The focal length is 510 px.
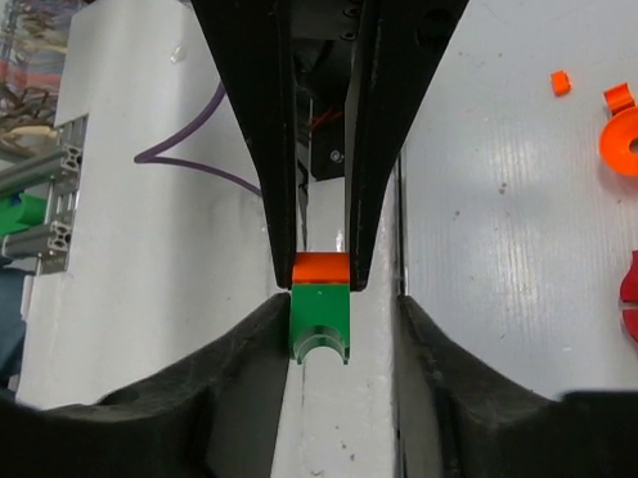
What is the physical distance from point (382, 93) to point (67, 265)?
721 mm

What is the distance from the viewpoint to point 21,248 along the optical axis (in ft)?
2.523

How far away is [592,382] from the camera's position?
1.051 ft

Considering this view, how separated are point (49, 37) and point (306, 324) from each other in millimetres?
2285

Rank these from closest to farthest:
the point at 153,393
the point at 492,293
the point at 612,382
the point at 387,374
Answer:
the point at 153,393, the point at 612,382, the point at 492,293, the point at 387,374

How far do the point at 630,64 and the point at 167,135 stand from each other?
1.718 feet

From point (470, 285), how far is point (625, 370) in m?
0.121

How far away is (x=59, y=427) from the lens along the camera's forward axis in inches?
1.69

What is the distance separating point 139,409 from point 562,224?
0.350 m

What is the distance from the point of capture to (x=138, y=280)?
636 millimetres

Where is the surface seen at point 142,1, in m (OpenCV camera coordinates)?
(-0.259, -0.350, 0.764)

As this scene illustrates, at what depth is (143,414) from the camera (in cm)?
6.5

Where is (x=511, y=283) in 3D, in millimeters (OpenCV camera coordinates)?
(144, 33, 367)

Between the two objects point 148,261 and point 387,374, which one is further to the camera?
point 148,261

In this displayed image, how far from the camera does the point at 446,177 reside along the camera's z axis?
417 mm

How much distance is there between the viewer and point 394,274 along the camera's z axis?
16.66 inches

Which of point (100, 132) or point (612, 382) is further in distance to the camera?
point (100, 132)

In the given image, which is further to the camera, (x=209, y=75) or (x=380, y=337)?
(x=209, y=75)

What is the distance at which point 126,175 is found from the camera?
0.696 metres

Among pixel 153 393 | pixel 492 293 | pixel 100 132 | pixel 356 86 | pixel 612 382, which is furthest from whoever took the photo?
pixel 100 132

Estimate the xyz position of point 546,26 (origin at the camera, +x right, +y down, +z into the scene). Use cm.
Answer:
(18.4, -17.3, 39.4)

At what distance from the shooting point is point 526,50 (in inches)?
15.73

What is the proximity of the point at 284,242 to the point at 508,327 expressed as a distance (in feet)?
0.909
